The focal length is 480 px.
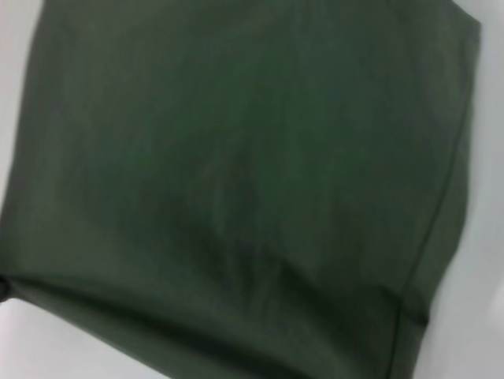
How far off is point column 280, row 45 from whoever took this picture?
26.7 centimetres.

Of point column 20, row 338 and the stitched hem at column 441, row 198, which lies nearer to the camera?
The stitched hem at column 441, row 198.

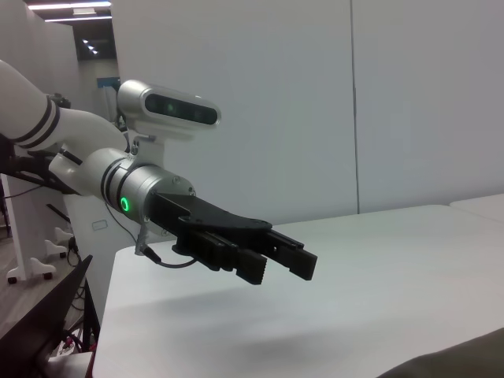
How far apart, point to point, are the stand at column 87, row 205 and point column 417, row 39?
119.5 centimetres.

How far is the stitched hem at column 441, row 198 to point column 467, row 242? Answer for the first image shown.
2.3 centimetres.

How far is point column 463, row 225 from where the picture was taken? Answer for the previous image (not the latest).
21.8 centimetres.

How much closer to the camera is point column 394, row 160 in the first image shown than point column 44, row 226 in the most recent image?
257.8 centimetres.

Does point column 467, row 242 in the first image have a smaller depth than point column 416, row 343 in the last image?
Yep.

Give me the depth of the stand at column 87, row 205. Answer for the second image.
162.9 centimetres.

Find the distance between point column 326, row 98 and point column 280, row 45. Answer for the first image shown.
4.2 centimetres.

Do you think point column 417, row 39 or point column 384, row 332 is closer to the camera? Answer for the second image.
Point column 384, row 332.

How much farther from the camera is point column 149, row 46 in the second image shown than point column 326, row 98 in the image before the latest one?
51.7 centimetres.

